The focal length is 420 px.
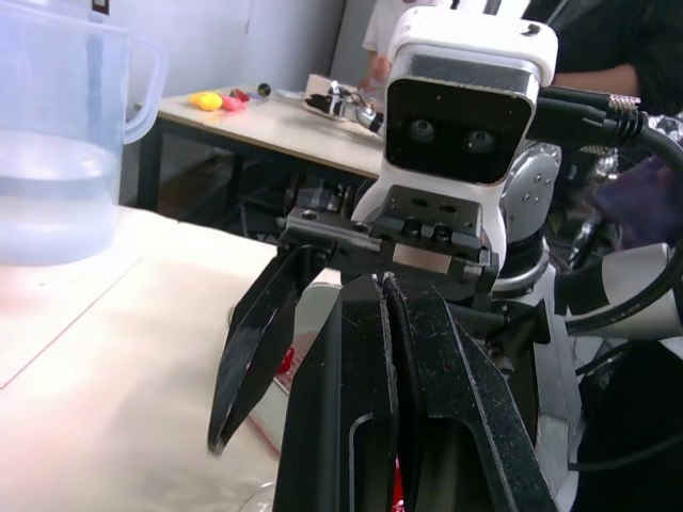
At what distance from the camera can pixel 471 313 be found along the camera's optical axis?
142 mm

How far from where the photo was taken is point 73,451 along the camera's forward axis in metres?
0.290

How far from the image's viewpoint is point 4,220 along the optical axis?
1.398 feet

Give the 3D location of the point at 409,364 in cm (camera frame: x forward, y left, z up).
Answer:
(6.4, -1.0, -1.7)

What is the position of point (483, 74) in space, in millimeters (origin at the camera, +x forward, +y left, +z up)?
(112, -37, 48)

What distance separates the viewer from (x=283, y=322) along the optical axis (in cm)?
13.5

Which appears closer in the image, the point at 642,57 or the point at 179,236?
the point at 179,236

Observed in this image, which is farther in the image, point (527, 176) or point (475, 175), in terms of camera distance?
point (527, 176)

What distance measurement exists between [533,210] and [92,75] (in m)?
0.428

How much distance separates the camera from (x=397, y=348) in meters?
0.069

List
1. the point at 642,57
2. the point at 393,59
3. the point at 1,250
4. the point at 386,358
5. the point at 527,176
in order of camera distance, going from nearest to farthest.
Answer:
the point at 386,358
the point at 393,59
the point at 527,176
the point at 1,250
the point at 642,57

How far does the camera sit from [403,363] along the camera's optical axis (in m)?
0.065

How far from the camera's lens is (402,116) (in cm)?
12.7

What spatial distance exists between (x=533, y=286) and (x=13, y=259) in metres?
0.506

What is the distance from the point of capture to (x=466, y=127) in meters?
0.123

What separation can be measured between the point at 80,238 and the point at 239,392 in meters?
0.467

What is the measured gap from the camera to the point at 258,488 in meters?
0.300

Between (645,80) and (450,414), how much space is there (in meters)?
1.129

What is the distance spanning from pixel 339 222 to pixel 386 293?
68 millimetres

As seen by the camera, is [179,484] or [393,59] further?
[179,484]

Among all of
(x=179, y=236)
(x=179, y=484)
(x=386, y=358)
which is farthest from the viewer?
(x=179, y=236)

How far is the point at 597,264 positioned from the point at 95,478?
38.4 cm

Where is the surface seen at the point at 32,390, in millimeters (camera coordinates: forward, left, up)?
(324, 242, -106)
